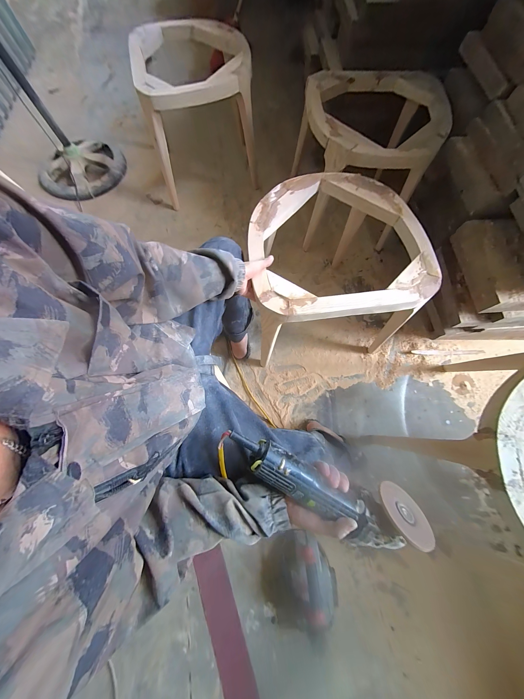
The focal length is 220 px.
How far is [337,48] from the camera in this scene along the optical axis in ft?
3.083

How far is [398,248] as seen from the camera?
1.129 meters

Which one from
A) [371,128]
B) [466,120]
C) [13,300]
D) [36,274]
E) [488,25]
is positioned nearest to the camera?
[13,300]

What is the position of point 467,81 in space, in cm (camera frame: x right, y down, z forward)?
(71.9, -93.9, 77.6)

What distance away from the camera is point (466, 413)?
92.0 cm

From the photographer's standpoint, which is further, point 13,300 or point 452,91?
point 452,91

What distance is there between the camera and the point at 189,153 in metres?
1.387

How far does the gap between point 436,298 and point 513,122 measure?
1.658 ft

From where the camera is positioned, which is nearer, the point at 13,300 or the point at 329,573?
the point at 13,300

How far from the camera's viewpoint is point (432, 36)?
2.716ft

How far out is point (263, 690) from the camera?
2.272 ft

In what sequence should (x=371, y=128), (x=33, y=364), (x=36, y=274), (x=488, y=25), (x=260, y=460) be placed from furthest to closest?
1. (x=371, y=128)
2. (x=488, y=25)
3. (x=260, y=460)
4. (x=36, y=274)
5. (x=33, y=364)

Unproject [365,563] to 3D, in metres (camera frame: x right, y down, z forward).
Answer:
(0.361, 0.747, 0.774)

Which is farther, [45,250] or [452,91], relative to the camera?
[452,91]

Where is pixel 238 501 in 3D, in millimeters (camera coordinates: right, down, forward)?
(-38, 242, 353)

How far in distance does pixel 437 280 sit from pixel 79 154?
1792 mm

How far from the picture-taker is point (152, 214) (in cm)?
124.3

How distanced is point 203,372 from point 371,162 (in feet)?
2.957

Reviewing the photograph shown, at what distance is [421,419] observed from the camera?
3.024ft

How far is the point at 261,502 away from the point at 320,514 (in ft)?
0.308

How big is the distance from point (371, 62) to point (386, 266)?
0.821m

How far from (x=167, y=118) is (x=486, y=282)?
5.382 feet

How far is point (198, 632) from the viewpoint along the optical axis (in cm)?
72.2
